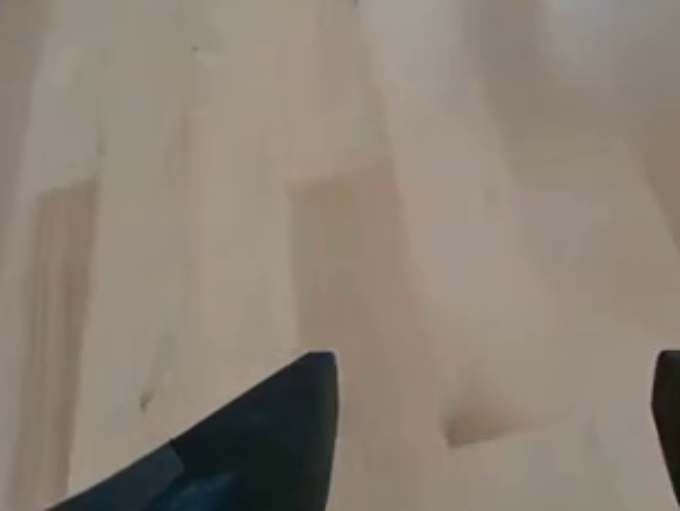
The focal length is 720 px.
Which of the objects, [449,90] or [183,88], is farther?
[183,88]

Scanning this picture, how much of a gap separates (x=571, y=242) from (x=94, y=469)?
0.632 ft

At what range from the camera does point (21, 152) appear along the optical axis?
1.289ft

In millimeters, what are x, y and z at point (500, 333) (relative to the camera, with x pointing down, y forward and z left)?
(27, 248, -56)

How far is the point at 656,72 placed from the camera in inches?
11.22

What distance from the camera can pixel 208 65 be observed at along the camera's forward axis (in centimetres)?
38.2

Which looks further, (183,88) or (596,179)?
(183,88)

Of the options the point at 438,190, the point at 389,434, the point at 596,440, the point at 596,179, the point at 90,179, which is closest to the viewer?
the point at 596,440

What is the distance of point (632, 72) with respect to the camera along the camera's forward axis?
0.289m

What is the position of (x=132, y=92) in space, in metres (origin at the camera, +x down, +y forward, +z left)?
(-0.084, 0.390, 0.105)

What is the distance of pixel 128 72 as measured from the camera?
0.401 meters

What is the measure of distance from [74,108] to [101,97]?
1.5 centimetres

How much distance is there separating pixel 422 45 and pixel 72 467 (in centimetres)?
23.1

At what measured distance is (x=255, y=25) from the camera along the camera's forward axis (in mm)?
388

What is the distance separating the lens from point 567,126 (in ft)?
0.938

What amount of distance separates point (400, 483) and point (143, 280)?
14.6 cm

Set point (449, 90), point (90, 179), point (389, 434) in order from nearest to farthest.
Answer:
1. point (389, 434)
2. point (449, 90)
3. point (90, 179)

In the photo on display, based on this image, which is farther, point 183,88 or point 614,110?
point 183,88

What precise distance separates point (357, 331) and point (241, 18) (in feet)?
0.680

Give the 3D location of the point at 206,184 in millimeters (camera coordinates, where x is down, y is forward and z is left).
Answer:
(-32, 336, 59)

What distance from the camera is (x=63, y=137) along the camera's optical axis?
38.8 cm

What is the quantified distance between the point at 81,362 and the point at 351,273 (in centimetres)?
11.5

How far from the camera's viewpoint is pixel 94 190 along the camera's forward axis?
358 mm
